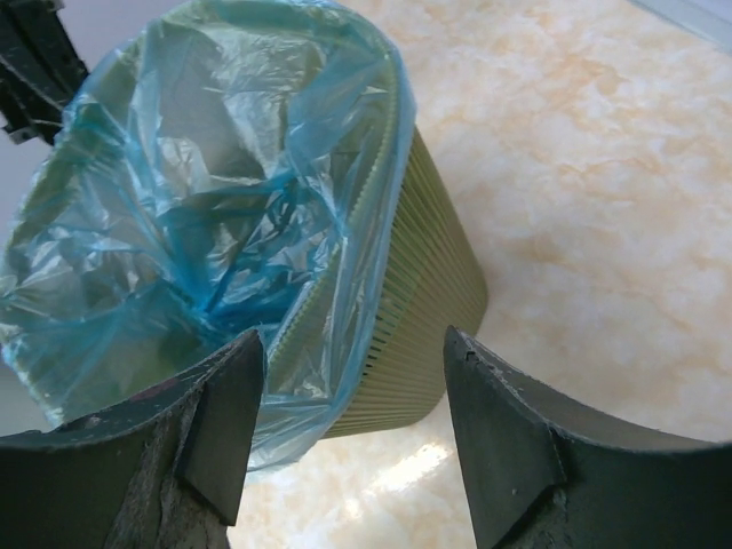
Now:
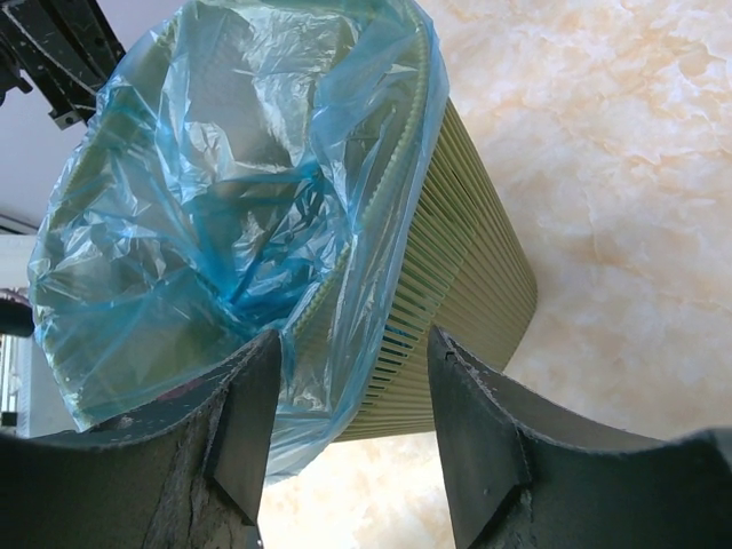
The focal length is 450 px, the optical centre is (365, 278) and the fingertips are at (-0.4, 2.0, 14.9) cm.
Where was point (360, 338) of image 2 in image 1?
[353, 329]
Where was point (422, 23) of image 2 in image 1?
[390, 50]
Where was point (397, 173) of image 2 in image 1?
[378, 181]
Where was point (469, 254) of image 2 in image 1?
[433, 254]
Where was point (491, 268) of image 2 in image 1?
[449, 268]
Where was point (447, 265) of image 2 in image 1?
[415, 265]
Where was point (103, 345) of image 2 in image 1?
[79, 360]
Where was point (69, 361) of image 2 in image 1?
[45, 378]
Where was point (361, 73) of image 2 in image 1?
[335, 93]
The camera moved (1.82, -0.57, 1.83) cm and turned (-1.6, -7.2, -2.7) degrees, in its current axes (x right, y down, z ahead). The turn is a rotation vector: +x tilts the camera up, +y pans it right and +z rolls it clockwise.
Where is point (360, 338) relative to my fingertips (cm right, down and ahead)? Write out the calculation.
Match in image 1: (353, 329)
Lens distortion: small
With the camera's turn undone = (353, 329) rotated by (1.6, 7.2, 2.7) degrees = (408, 317)
Disparity in x = 408 − 360 = 48 px
Pixels from centre = 408 − 365 = 43 px
Depth = (focal length × move right − pixels from centre × move ahead) / disparity = (450 × 1.82 − 43 × 1.83) / 48 = (819 − 78.69) / 48 = 740.31 / 48 = 15.4 cm
Right of the camera = (x − centre x) × depth / focal length = (360 − 365) × 15.4 / 450 = -0.2 cm
Down from the camera = (y − centre y) × depth / focal length = (338 − 278) × 15.4 / 450 = 2.1 cm
From the fingertips = (right, down, depth) − fingertips = (-0.2, 2.1, 15.4) − (-0.4, 2.0, 14.9) = (0.2, 0.1, 0.5) cm
Between the fingers? yes
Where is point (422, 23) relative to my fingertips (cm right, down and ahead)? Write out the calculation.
Match in image 1: (390, 50)
Lens distortion: small
With the camera's turn undone = (390, 50) rotated by (1.6, 7.2, 2.7) degrees = (460, 33)
Disparity in x = 460 − 422 = 38 px
Pixels from centre = 460 − 365 = 95 px
Depth = (focal length × move right − pixels from centre × move ahead) / disparity = (450 × 1.82 − 95 × 1.83) / 38 = (819 − 173.85) / 38 = 645.15 / 38 = 17.0 cm
Right of the camera = (x − centre x) × depth / focal length = (422 − 365) × 17.0 / 450 = 2.2 cm
Down from the camera = (y − centre y) × depth / focal length = (23 − 278) × 17.0 / 450 = -9.6 cm
From the fingertips = (right, down, depth) − fingertips = (2.2, -9.6, 17.0) − (-0.4, 2.0, 14.9) = (2.6, -11.6, 2.1) cm
Between the fingers? no
